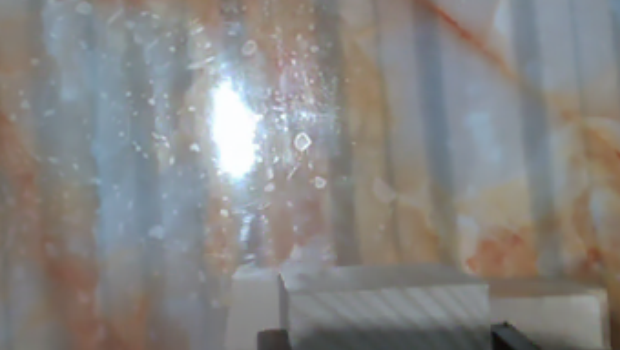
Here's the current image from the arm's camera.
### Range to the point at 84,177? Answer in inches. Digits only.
14.9

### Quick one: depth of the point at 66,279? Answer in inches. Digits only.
14.8

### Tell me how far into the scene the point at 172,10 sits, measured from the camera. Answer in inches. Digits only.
15.2

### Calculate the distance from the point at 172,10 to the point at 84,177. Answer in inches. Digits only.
3.5

